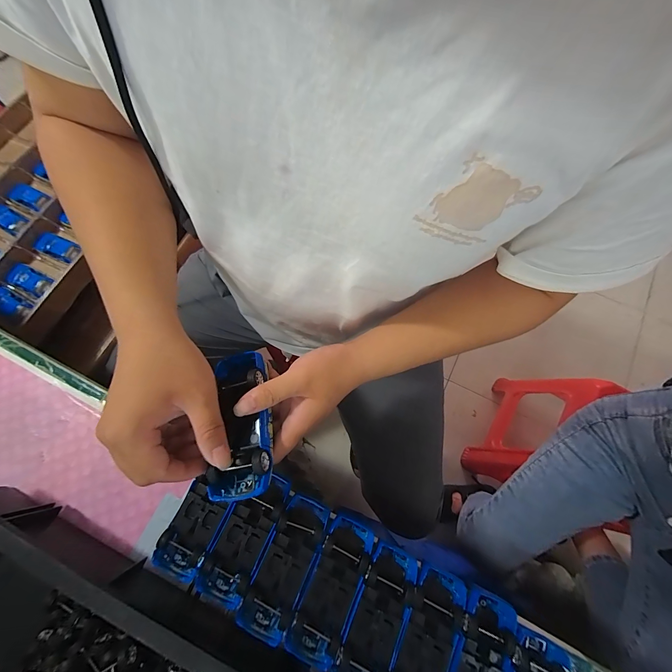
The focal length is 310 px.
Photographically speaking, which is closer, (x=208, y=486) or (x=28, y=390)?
(x=208, y=486)

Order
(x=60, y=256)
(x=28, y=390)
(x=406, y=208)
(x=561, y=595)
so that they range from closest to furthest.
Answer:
(x=406, y=208)
(x=28, y=390)
(x=60, y=256)
(x=561, y=595)

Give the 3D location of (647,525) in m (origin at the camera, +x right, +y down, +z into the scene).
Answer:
(0.583, 0.354, 0.572)

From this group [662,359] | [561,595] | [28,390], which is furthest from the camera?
[662,359]

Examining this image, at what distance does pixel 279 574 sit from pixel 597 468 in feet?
1.96

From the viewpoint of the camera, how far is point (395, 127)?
0.16 m

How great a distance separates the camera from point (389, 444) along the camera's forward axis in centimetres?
49.2

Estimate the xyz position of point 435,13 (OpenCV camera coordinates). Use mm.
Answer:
(42, -136, 128)

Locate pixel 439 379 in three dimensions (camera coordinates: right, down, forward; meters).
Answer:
(0.179, 0.076, 0.530)

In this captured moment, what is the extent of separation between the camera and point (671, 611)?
518 mm

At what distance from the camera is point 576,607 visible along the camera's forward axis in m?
0.69

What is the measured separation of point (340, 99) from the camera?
16.0 cm

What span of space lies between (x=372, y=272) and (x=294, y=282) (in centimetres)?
9.4

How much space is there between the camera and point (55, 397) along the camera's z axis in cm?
40.3

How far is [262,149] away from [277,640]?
431 mm

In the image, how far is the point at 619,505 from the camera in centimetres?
56.7

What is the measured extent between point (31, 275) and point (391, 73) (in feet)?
2.70

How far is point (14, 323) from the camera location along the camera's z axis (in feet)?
1.93

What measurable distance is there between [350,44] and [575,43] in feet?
0.31

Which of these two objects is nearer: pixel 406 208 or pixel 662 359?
pixel 406 208

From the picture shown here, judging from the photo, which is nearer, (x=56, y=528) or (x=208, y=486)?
(x=208, y=486)

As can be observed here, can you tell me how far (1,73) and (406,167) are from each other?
2408 mm

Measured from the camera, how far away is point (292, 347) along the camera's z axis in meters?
0.44
